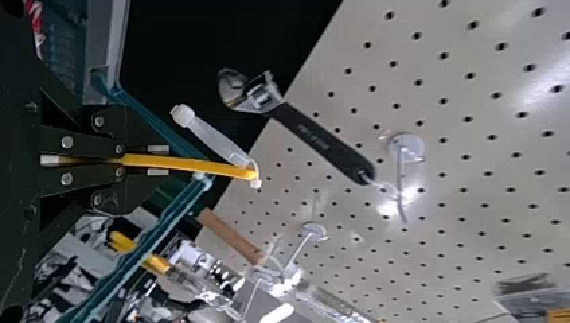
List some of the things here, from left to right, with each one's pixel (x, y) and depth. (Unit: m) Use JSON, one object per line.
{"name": "metal pegboard hook", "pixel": [315, 232], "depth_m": 0.409}
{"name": "metal pegboard hook", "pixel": [405, 148], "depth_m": 0.298}

